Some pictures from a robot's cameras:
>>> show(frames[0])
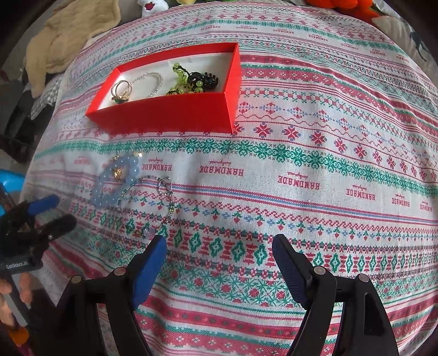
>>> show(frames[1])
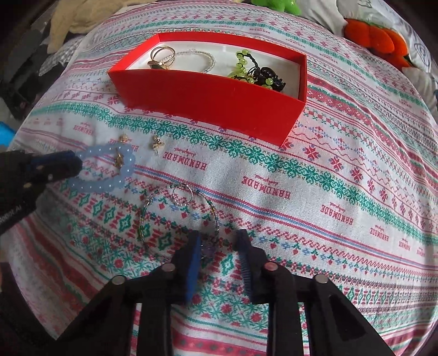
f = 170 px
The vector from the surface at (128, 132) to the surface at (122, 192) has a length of 5.5 centimetres.
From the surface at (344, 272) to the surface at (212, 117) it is 16.2 centimetres.
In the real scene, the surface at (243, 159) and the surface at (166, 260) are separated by 8.7 centimetres, point to point.
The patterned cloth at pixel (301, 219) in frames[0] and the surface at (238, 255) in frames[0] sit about 6.3 centimetres from each other.
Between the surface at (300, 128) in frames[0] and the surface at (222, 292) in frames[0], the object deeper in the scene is the surface at (300, 128) in frames[0].
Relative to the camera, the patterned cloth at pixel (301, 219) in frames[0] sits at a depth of 13.4 centimetres.
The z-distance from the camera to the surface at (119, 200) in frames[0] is 16.6 centimetres.
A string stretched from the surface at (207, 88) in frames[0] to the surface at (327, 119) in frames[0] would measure 13.0 centimetres.
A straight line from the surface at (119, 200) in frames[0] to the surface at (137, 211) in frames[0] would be 3.2 centimetres long.
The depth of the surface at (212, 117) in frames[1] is 12.0 centimetres.
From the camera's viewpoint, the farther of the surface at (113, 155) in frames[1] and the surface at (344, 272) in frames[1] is the surface at (113, 155) in frames[1].
